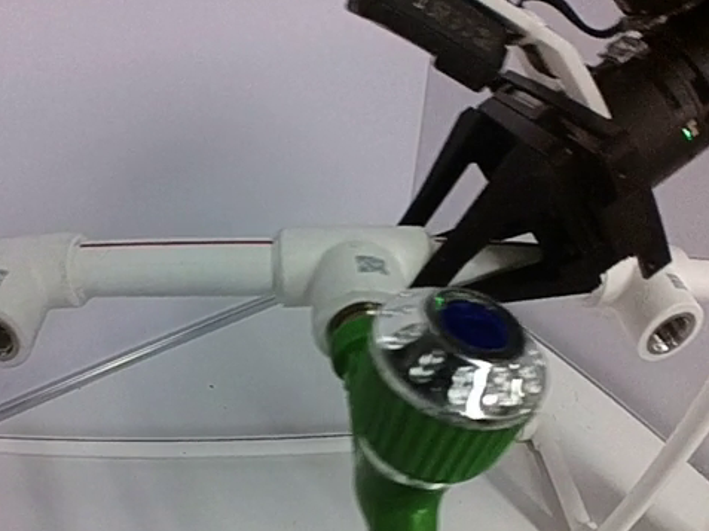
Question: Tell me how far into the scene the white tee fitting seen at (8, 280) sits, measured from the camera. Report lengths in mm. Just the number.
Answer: 177

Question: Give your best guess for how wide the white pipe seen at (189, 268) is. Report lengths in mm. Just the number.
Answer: 22

